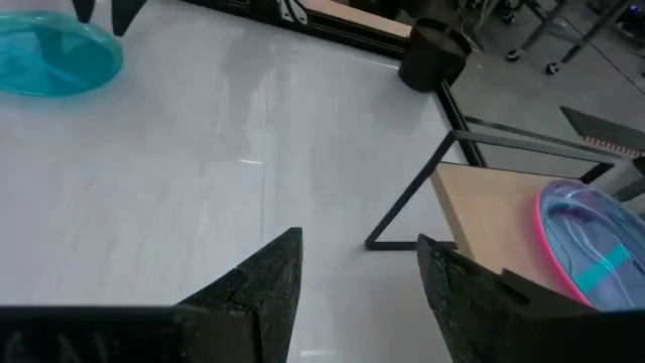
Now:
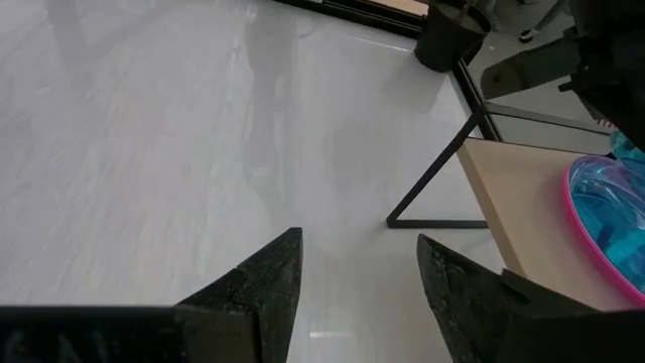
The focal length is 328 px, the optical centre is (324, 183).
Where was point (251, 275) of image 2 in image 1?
on the gripper
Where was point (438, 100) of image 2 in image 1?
[422, 120]
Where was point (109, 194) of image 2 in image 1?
[89, 213]
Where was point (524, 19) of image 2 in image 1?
[510, 39]
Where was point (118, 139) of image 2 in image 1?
[101, 158]
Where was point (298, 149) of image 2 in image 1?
[282, 169]
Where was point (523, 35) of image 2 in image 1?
[510, 55]
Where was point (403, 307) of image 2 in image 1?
[382, 327]
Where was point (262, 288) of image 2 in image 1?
on the gripper
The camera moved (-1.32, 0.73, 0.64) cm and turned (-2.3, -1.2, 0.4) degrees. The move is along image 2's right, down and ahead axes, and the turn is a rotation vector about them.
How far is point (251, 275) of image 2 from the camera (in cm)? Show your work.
Same point in image 1: it moves with the camera, so can't triangulate
Depth by eye ≈ 7.2 cm
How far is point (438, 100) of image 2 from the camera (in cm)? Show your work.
Same point in image 1: (422, 120)
Lens distortion: small
With the camera's turn undone = (422, 120) rotated by (2.3, 1.2, -0.4) degrees = (430, 105)
Disparity in x = 430 - 438 = -8 px, too small to triangulate
Depth by eye ≈ 57.8 cm
